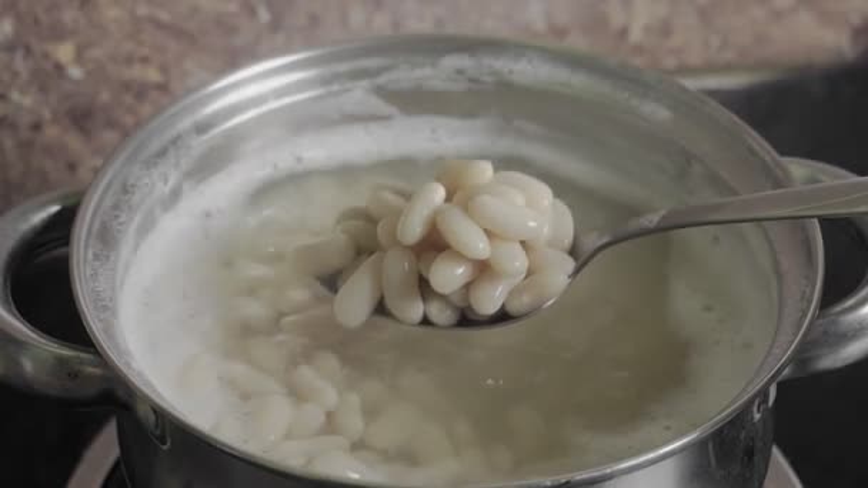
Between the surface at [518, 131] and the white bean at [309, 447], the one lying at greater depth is the surface at [518, 131].
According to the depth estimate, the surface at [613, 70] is 46.1 cm from the camera.
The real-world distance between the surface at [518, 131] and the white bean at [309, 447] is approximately 14.3 cm.
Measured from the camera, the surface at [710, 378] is 41.3 cm away.
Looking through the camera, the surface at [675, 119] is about 45.8 cm away.
